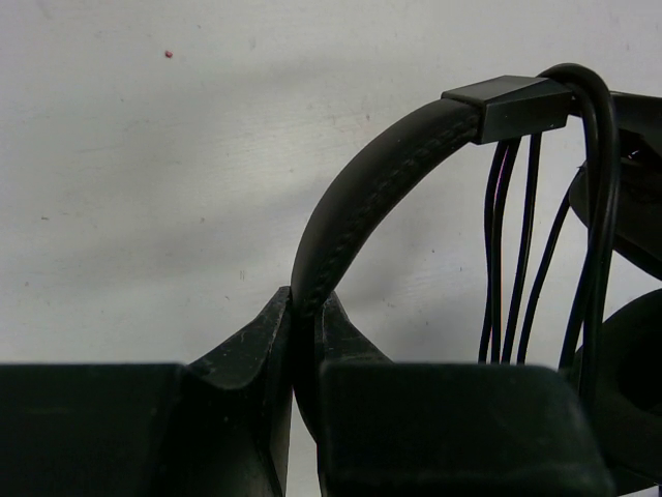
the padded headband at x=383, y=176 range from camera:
100 mm.
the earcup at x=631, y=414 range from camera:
147 mm.
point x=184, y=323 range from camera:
277 mm.
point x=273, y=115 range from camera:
270 mm.
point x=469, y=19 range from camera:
287 mm.
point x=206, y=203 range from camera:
269 mm.
